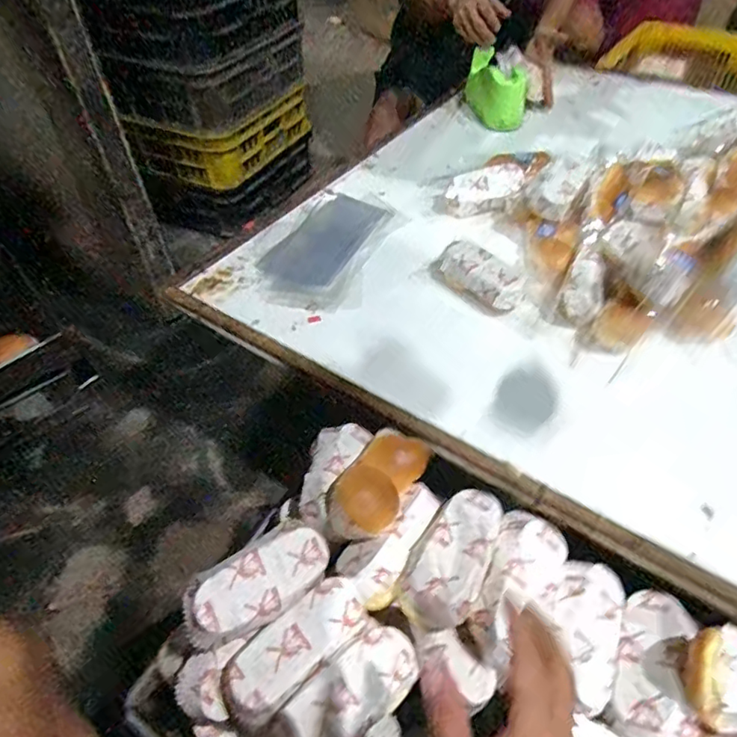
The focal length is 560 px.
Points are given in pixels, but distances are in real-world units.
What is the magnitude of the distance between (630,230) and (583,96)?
0.701 m

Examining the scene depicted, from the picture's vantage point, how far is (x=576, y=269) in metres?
0.774

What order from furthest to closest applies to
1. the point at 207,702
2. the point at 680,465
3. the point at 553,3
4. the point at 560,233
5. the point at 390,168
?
the point at 553,3 → the point at 390,168 → the point at 560,233 → the point at 680,465 → the point at 207,702

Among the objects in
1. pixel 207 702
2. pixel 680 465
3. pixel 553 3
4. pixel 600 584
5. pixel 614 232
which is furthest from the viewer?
pixel 553 3

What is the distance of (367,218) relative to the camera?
0.955 meters

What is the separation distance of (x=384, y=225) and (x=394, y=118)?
1.780 ft

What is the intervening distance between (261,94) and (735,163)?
3.110ft

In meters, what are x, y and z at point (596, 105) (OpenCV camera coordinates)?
(0.518, -0.596, 1.274)

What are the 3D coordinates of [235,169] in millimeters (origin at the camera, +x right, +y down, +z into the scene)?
(-318, -474, 1337)

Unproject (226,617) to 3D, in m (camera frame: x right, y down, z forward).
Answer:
(-0.126, 0.220, 0.496)

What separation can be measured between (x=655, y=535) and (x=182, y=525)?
27.20 inches

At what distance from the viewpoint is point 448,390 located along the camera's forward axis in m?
0.730

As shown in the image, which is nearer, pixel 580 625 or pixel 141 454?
pixel 580 625

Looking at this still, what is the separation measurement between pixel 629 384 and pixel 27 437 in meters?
0.871

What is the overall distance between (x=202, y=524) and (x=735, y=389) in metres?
0.797

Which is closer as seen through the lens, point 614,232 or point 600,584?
point 600,584

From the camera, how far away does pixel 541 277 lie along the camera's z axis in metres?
0.853

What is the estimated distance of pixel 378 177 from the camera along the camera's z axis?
1.057 metres

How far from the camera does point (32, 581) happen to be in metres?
0.838

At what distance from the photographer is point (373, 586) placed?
54.2cm

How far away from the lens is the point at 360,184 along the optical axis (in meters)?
1.036

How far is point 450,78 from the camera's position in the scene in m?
1.296

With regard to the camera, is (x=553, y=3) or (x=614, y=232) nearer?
(x=614, y=232)
